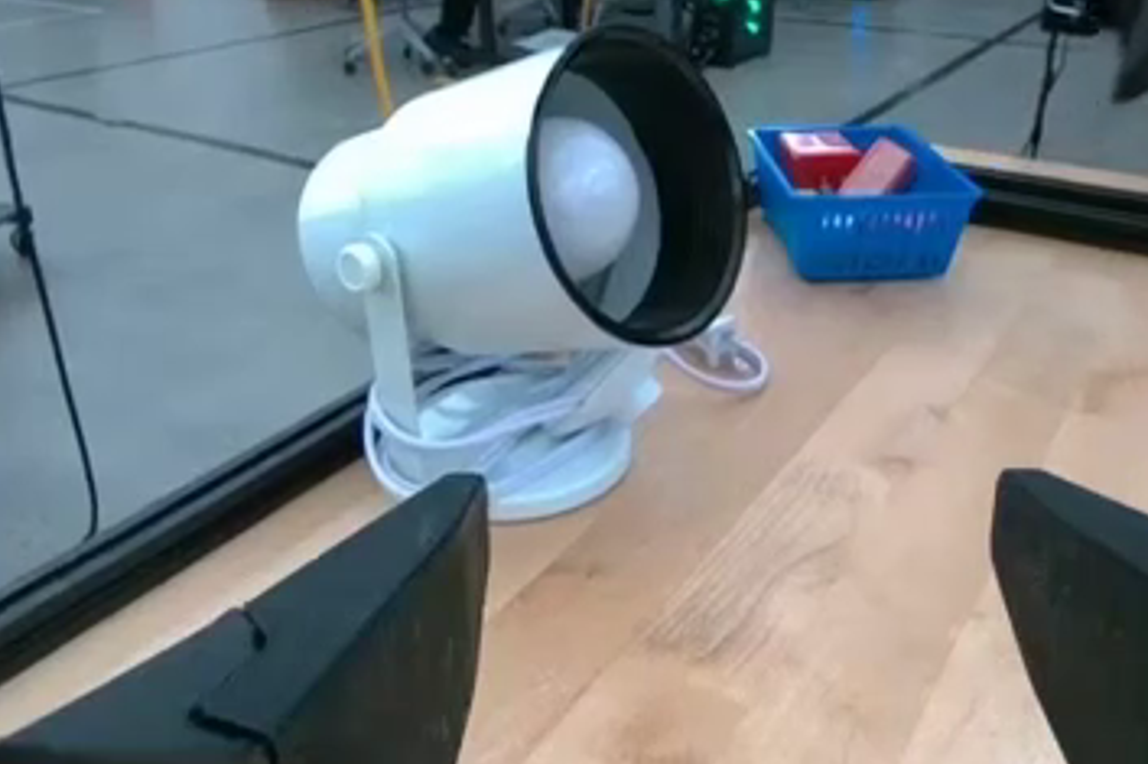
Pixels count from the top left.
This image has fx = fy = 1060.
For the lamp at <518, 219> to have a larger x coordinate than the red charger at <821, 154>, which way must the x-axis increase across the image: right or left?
left
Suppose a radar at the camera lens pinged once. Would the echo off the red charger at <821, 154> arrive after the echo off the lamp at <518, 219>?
yes
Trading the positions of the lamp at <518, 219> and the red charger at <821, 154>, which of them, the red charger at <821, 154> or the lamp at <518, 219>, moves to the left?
the red charger
